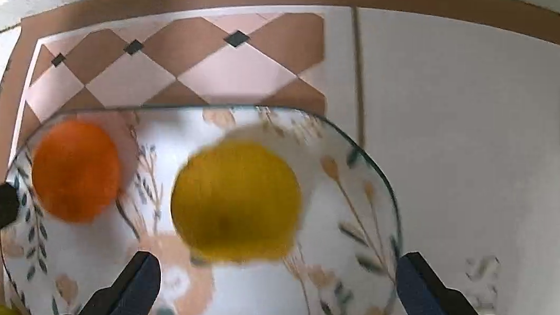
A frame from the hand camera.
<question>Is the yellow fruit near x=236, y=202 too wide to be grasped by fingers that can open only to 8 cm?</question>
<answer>Nope.</answer>
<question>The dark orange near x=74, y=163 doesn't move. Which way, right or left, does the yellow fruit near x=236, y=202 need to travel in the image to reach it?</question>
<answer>Left.</answer>
